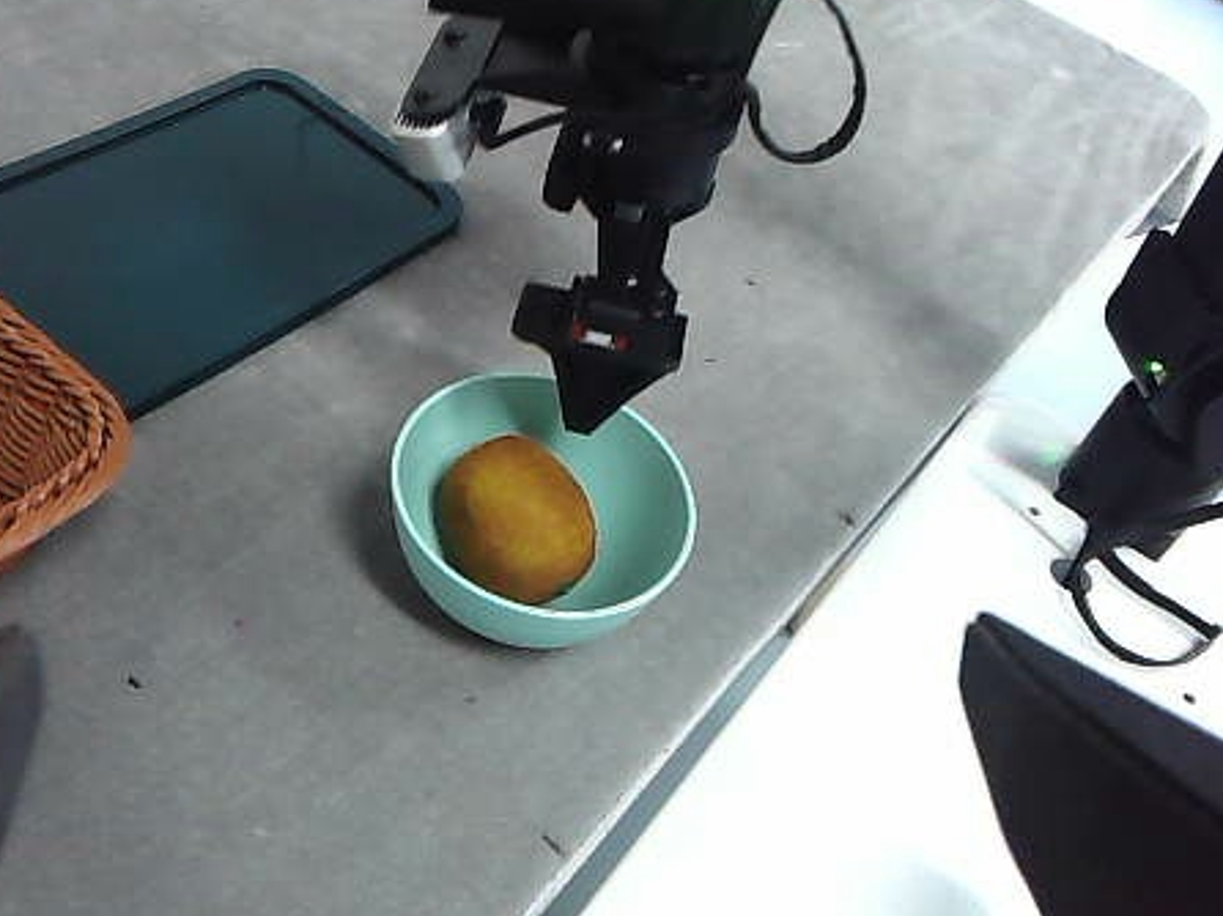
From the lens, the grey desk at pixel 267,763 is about 43 centimetres away.
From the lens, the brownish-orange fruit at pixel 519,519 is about 48 centimetres away.
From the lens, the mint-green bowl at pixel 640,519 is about 51 centimetres away.
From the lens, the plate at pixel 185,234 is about 61 centimetres away.
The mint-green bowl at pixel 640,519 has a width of 12 centimetres.
